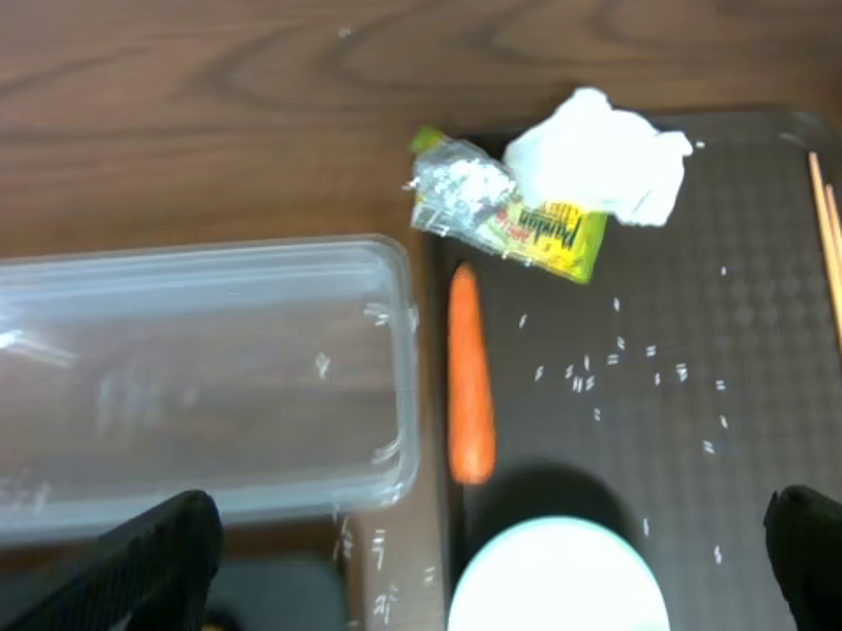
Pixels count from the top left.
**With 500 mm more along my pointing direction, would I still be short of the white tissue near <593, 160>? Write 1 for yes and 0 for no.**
0

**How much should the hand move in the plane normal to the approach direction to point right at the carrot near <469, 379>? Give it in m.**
0.016 m left / 0.118 m down

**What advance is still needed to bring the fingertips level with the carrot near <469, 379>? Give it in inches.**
9.0 in

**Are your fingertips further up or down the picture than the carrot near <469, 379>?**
down

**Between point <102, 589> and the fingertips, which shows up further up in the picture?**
the fingertips

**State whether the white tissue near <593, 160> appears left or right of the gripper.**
right

